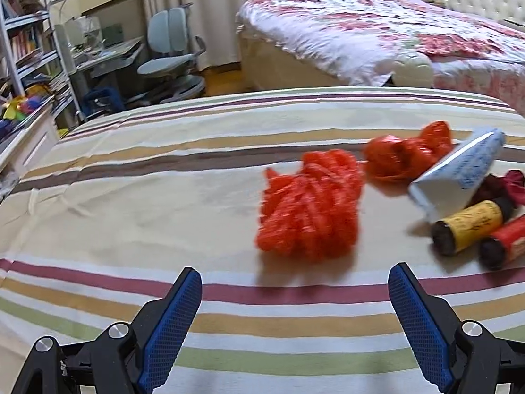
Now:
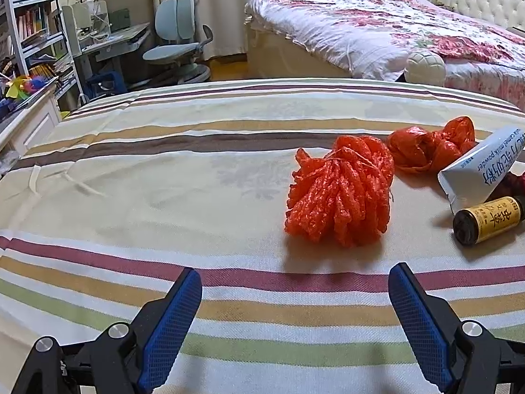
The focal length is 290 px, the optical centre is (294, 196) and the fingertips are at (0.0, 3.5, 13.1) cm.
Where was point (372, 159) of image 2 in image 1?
[339, 173]
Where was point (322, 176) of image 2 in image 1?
[290, 193]
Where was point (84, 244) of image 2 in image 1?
[79, 264]
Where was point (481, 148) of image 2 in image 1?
[457, 153]
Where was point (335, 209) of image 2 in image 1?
[302, 224]
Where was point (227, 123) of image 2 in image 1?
[210, 141]
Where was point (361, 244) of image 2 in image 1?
[333, 256]
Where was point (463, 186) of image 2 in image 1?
[438, 194]
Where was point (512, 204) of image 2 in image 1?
[492, 208]
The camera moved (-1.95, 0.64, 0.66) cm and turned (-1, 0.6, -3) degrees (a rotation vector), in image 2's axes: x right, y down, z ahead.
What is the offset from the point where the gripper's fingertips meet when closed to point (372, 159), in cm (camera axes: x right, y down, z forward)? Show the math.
In image 1: (339, 173)
Lens distortion: small
With the camera's turn undone = (339, 173) rotated by (1, -0.6, 3) degrees = (337, 170)
Parallax in x = 337 − 372 = -35 px
Pixels from centre = 337 − 294 = 43 px
Depth = (focal length × move right − pixels from centre × move ahead) / parallax = (290 × (-1.95) − 43 × 0.66) / (-35) = (-565.5 − 28.38) / (-35) = -593.88 / (-35) = 17.0 cm
Right of the camera = (x − centre x) × depth / focal length = (372 − 294) × 17.0 / 290 = 4.6 cm
Down from the camera = (y − centre y) × depth / focal length = (159 − 196) × 17.0 / 290 = -2.2 cm
Offset = (right, down, depth) − fingertips = (4.6, -2.2, 17.0) − (0.0, 3.5, 13.1) = (4.6, -5.7, 3.9) cm
Would closing now pinch that exact spot? no
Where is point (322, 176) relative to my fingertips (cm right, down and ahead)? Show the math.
In image 1: (290, 193)
Lens distortion: small
With the camera's turn undone = (290, 193) rotated by (1, -0.6, 3) degrees = (287, 188)
Parallax in x = 287 − 322 = -35 px
Pixels from centre = 287 − 294 = -7 px
Depth = (focal length × move right − pixels from centre × move ahead) / parallax = (290 × (-1.95) − (-7) × 0.66) / (-35) = (-565.5 − (-4.62)) / (-35) = -560.88 / (-35) = 16.0 cm
Right of the camera = (x − centre x) × depth / focal length = (322 − 294) × 16.0 / 290 = 1.5 cm
Down from the camera = (y − centre y) × depth / focal length = (176 − 196) × 16.0 / 290 = -1.1 cm
Offset = (right, down, depth) − fingertips = (1.5, -1.1, 16.0) − (0.0, 3.5, 13.1) = (1.5, -4.6, 2.9) cm
Would closing now pinch that exact spot? no
